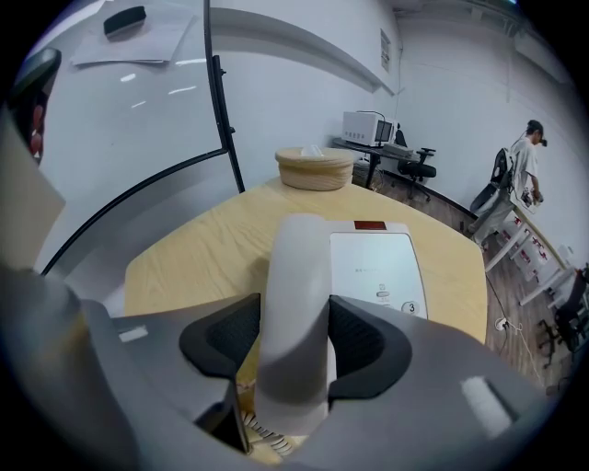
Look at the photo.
**Is there a white handset in this image?**
Yes.

**How much is the distance from point [178, 234] to the wooden table near [198, 244]? In inches, please. Leave out the unit. Answer 'N/A' if you can't see it.**
3

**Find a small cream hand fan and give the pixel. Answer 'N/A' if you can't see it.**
N/A

